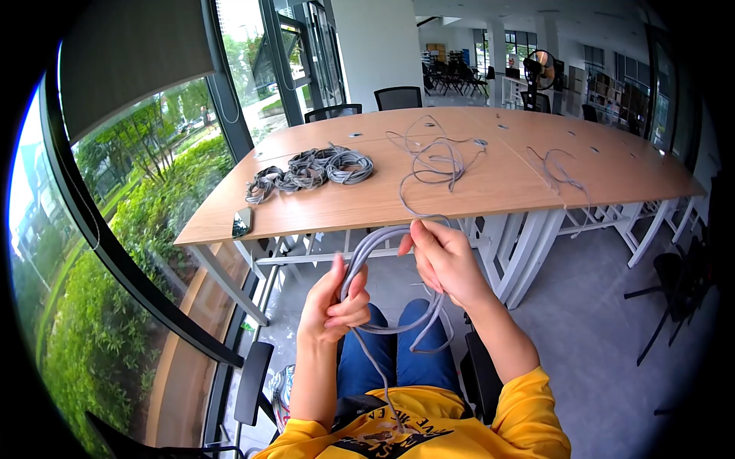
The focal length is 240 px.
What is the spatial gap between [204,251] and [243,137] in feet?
2.90

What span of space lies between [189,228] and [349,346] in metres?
0.74

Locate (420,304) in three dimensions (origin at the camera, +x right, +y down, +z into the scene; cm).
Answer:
(15.0, 21.7, 65.1)

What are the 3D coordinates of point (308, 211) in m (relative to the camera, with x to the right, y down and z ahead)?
(-0.183, -0.055, 0.703)

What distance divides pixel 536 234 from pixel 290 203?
890 mm

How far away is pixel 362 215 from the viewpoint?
647 millimetres

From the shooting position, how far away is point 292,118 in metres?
2.40

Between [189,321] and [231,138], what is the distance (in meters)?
1.14

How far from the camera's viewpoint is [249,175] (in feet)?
4.00

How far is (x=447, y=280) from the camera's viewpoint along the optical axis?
22.0 cm

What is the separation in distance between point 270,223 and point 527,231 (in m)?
0.88

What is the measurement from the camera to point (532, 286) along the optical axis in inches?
41.71

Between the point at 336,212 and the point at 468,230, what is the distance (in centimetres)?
106.1

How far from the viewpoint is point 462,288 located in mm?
216

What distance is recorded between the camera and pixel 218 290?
50.54 inches

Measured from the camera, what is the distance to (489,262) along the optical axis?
116.3cm

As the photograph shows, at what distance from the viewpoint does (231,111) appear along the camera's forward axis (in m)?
1.18

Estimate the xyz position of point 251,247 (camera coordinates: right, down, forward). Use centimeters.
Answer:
(-62.5, 9.1, 115.0)
